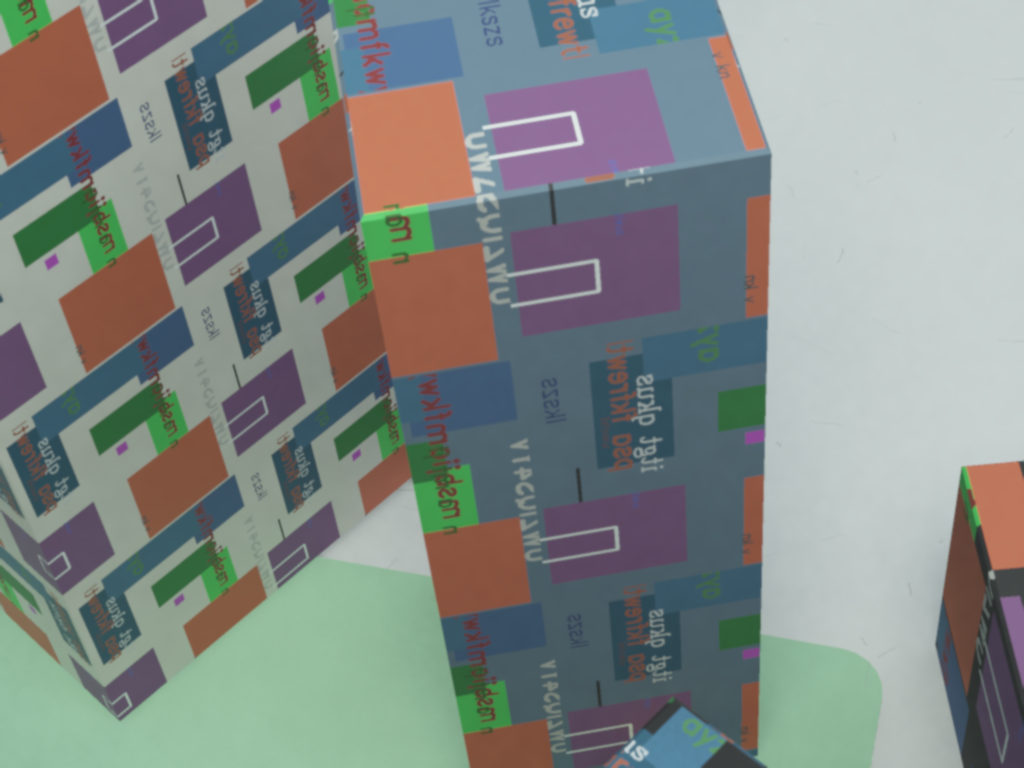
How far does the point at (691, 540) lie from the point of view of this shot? 38.8 cm
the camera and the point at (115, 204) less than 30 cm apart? no
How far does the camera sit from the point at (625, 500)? 37.5 cm
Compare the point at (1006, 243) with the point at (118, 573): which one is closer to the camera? the point at (118, 573)
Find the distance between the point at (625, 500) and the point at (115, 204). 11.7 cm
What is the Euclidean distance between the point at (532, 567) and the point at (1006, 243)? 23.4 cm
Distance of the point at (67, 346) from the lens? 39.7 cm
